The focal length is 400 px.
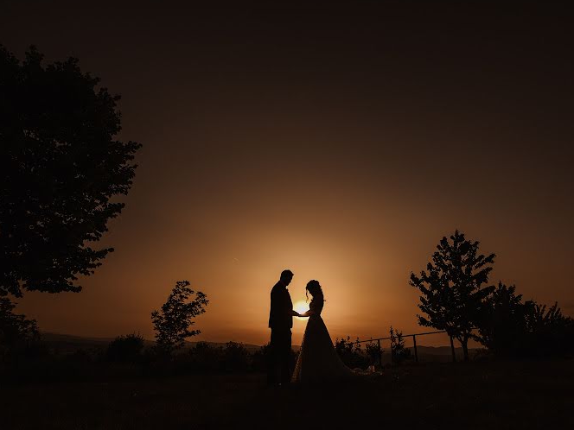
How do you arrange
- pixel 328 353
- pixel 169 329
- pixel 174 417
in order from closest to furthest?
pixel 174 417 → pixel 328 353 → pixel 169 329

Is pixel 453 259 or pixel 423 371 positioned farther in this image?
pixel 453 259

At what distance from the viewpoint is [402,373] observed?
45.7 feet

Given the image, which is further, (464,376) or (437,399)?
(464,376)

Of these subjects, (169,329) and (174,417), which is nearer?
(174,417)

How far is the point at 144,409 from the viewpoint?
7899 millimetres

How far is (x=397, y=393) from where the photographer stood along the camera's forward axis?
8305 mm

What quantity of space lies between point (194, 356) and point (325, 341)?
16.5 meters

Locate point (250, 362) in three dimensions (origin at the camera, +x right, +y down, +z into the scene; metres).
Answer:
(-2.20, 8.93, 24.49)

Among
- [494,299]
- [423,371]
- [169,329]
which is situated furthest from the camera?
[169,329]

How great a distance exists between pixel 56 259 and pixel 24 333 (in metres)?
17.6

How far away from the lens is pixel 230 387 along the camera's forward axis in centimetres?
1240

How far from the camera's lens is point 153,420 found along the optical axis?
266 inches

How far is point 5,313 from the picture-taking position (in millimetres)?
29888

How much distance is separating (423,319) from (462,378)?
2694 centimetres

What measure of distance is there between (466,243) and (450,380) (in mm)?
28024

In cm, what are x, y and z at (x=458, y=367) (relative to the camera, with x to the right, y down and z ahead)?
(705, 626, 1624)

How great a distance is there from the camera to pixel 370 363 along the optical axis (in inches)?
924

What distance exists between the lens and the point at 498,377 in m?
10.7

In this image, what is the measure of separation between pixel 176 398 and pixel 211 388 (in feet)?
8.59

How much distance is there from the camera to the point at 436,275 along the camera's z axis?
118 ft

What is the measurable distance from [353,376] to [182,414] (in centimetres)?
489

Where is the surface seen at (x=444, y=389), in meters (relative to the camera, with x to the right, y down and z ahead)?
(3.40, 3.76, 8.54)
